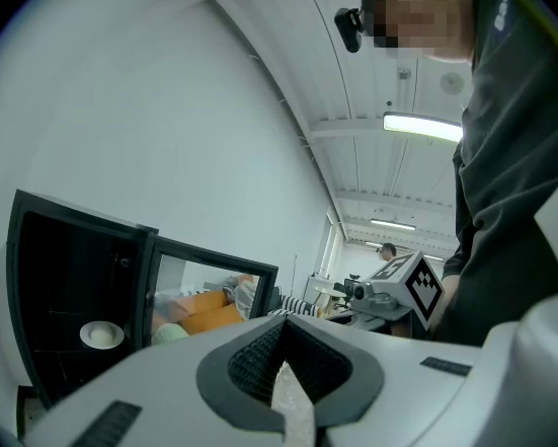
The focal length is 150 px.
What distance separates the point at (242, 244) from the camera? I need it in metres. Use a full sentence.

The point at (242, 244) has a depth from the camera of 1.39m.

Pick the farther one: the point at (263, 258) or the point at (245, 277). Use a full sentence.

Depth comparison of the point at (263, 258) and the point at (245, 277): the farther is the point at (263, 258).

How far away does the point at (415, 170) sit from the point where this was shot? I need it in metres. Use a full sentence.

The camera's distance to the point at (415, 170) comes out to 2.04m.

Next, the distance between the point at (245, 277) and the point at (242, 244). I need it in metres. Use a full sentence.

Taking depth into account, the point at (245, 277) and the point at (242, 244) are 0.99m apart.

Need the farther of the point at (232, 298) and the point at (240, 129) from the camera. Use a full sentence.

Of the point at (232, 298) and the point at (240, 129), the more distant from the viewpoint is the point at (240, 129).

